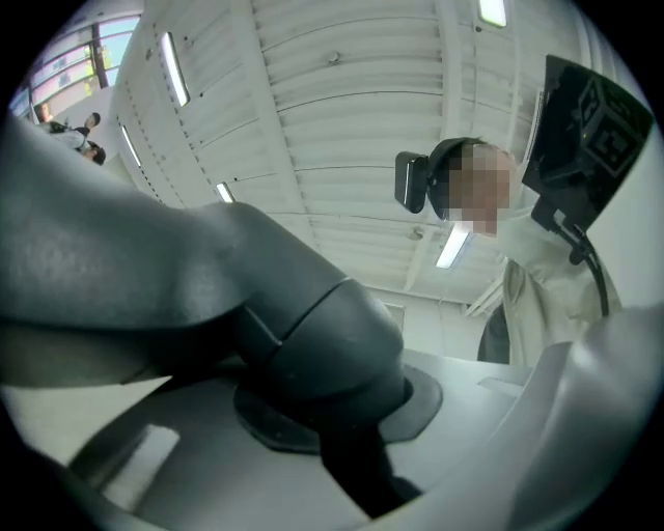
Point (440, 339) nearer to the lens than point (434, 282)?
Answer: yes
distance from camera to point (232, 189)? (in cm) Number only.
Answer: 228
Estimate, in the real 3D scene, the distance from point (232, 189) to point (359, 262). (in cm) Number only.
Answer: 258
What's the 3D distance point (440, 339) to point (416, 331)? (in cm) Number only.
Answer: 43
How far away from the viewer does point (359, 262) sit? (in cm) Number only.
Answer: 278
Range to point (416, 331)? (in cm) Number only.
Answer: 236
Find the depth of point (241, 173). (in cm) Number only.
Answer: 199
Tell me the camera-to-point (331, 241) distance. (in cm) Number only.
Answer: 258
